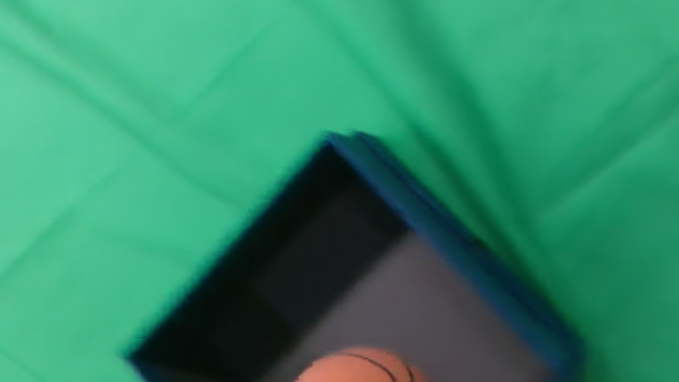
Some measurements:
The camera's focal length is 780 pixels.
The point at (276, 77) lies at roughly 436 mm from the camera.
Between the point at (560, 247) and the point at (129, 14), the one that comes first in depth is the point at (560, 247).
The point at (415, 105) lies at roughly 410 mm from the camera.
The direct distance between the point at (263, 49) and the point at (276, 77) works out to 18 mm.
The distance from the camera to the point at (263, 49) is 439 mm.
